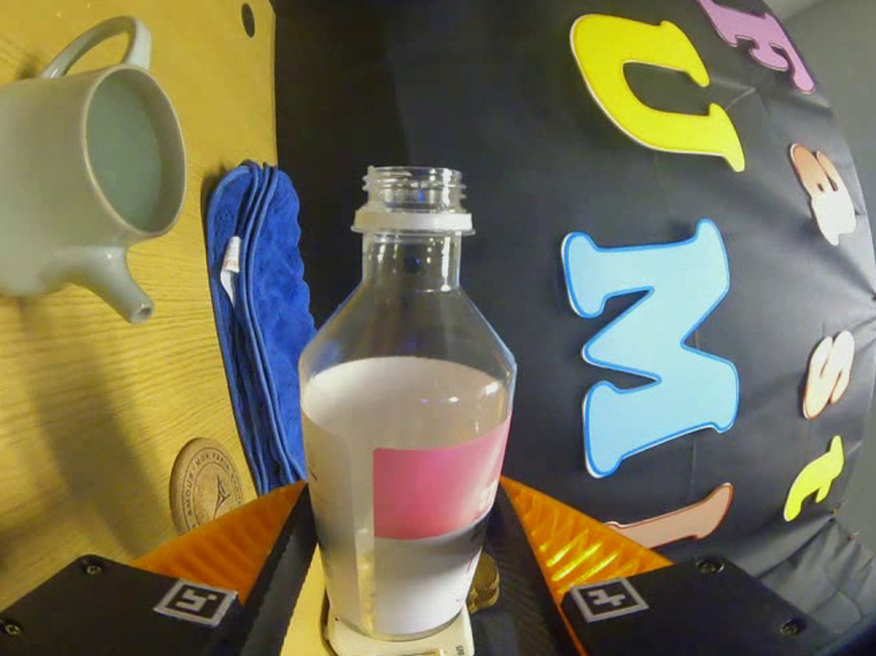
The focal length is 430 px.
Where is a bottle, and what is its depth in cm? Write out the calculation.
Pixel: (404, 360)
Endpoints: (302, 403), (512, 403)
Size in the image = 512 − 302 = 210 px
Actual size ≈ 4.8 cm
Distance = focal length × actual size / size in the image = 430 × 4.8 / 210 = 9.8 cm
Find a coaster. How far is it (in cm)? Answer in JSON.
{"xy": [207, 492], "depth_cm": 22.7}
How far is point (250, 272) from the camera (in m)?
0.336
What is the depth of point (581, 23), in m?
0.477
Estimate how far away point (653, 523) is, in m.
0.521
